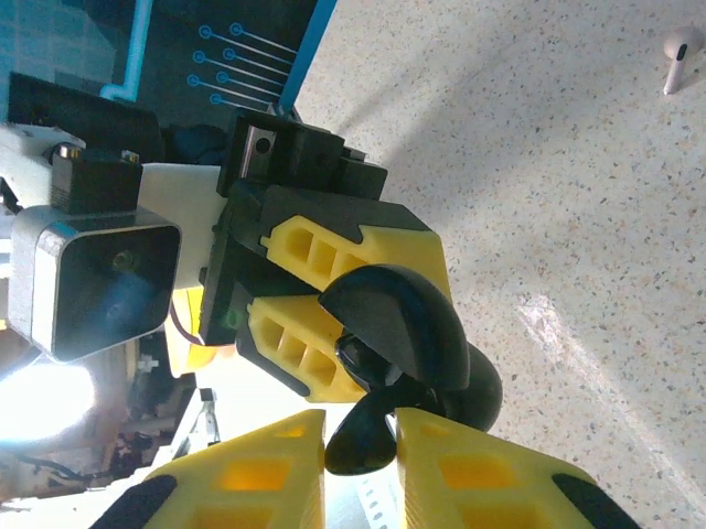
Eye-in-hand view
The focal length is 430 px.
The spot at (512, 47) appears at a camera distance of 33 cm.
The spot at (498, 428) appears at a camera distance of 31 cm.
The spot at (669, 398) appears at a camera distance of 23 cm.
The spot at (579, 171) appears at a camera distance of 28 cm.
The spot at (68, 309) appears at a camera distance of 12 cm.
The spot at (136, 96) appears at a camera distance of 63 cm.
